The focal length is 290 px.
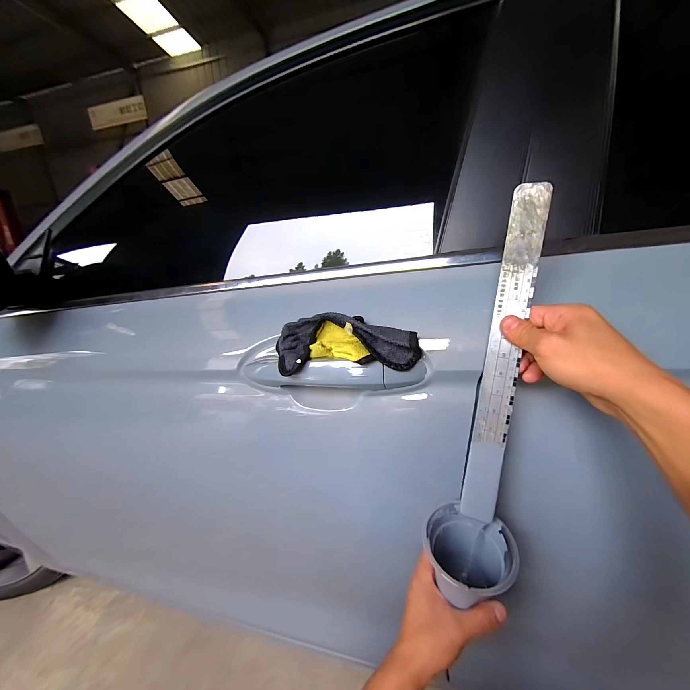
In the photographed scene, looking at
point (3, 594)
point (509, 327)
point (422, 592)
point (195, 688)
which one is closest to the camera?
point (509, 327)

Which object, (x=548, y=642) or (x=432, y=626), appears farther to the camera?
(x=548, y=642)

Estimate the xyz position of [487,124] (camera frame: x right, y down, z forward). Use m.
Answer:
(0.187, -0.289, 0.380)

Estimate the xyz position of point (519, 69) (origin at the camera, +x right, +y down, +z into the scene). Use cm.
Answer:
(22.9, -36.3, 38.1)

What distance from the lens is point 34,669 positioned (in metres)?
0.776

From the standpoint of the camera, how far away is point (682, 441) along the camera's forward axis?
0.183 m

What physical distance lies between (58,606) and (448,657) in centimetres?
129.6

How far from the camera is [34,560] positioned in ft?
3.192

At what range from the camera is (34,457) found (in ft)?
2.956

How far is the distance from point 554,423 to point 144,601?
4.182ft

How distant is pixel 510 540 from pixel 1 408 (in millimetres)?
1176

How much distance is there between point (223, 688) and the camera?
74.2cm

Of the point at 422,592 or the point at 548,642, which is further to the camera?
the point at 548,642

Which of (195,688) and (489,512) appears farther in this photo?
(195,688)

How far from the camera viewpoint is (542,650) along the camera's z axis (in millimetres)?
437

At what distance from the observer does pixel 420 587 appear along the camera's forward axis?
33.4 centimetres

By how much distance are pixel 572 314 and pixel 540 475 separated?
0.203 m

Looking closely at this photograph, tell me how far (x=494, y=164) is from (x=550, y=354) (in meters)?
0.275

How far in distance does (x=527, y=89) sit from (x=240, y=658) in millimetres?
1352

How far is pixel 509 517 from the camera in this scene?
0.361 meters

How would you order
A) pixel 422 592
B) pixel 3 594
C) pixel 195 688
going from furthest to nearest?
pixel 3 594 > pixel 195 688 > pixel 422 592

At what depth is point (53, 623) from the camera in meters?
0.889

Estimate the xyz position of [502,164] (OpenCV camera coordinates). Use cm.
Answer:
(20.2, -23.0, 37.1)
